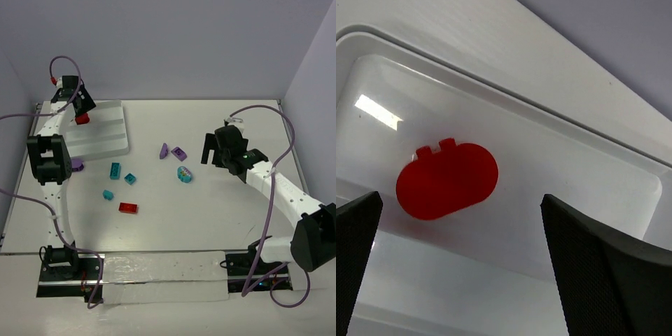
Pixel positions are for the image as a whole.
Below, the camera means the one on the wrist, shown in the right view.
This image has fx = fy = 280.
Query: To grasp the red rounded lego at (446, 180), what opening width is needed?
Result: 1.5 inches
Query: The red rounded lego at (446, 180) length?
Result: 2.4 inches
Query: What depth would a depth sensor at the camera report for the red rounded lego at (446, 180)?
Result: 6.7 inches
